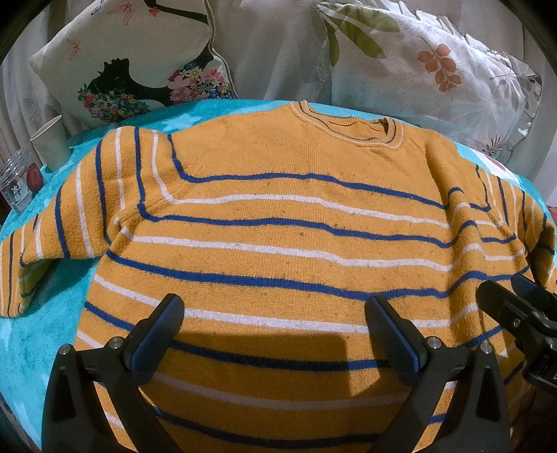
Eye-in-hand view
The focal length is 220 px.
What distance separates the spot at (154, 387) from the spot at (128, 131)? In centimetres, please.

Approximately 21.0 cm

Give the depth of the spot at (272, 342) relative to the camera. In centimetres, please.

Approximately 8.9 cm

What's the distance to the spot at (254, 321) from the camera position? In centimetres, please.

Approximately 9.5 cm

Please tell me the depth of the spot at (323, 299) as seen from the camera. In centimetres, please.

Approximately 10.2 cm

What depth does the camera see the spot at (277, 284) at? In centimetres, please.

Approximately 10.7 cm

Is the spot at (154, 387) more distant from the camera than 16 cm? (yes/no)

No

